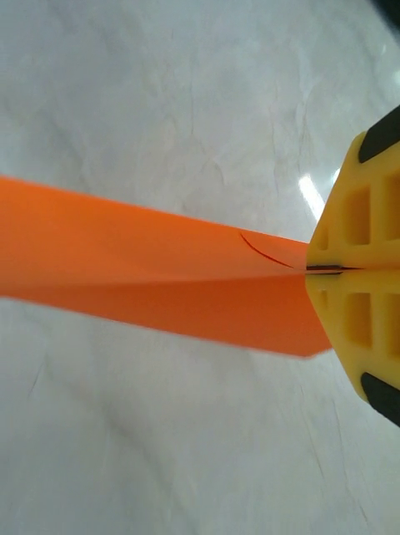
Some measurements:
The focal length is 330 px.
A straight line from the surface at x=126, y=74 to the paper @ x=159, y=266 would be 22.7 centimeters long.
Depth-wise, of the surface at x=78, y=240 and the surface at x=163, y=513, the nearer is the surface at x=163, y=513.
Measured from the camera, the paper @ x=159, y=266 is 30.6 centimeters away.
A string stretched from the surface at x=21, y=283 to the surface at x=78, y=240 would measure 6.5 centimeters.
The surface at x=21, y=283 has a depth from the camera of 30.6 centimeters.
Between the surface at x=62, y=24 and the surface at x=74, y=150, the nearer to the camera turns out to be the surface at x=74, y=150.
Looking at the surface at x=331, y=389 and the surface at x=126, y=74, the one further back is the surface at x=126, y=74.
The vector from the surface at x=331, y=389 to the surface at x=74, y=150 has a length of 33.2 centimeters.
